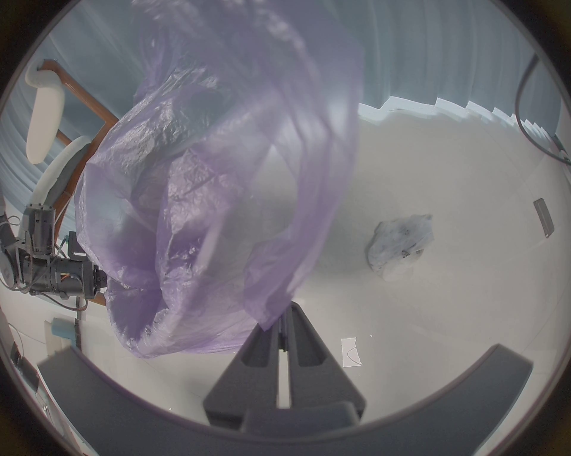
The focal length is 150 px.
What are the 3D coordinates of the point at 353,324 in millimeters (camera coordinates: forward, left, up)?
(213, -110, -155)

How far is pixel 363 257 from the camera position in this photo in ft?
0.85

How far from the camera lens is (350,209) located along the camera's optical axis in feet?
1.00

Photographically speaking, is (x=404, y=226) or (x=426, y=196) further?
(x=426, y=196)

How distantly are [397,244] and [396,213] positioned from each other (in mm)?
103

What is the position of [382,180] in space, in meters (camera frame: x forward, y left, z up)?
(0.305, -0.220, 0.110)

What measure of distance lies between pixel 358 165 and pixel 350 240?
7.69 inches

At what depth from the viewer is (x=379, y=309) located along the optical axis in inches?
8.22

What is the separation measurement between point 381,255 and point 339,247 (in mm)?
82

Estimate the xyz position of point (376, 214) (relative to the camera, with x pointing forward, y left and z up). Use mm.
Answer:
(281, -182, 29)

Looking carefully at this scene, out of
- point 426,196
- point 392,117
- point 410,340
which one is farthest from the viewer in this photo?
point 392,117

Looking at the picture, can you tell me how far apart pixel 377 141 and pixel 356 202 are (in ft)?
0.73

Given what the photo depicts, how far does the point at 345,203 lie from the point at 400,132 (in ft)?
1.05

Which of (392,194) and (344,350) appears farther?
(392,194)

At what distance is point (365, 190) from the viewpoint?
310mm

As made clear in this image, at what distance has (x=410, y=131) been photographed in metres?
0.34

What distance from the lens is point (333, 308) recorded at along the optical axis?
9.39 inches

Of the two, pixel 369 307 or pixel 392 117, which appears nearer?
pixel 369 307

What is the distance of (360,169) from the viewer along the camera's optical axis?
33.5cm

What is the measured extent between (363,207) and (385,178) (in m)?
0.10

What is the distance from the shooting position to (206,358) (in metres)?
0.23

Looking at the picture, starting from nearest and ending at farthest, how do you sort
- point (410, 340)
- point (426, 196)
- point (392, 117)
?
point (410, 340) → point (426, 196) → point (392, 117)

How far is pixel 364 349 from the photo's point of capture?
18.8 cm
